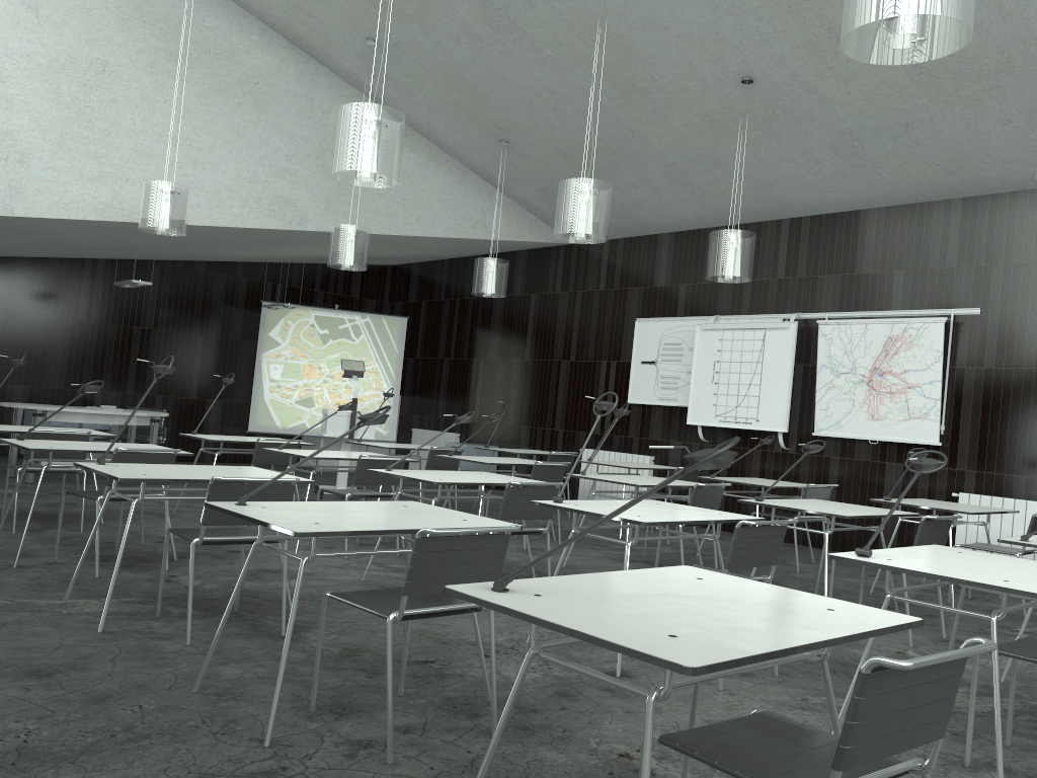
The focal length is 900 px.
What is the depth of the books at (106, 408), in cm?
923.5
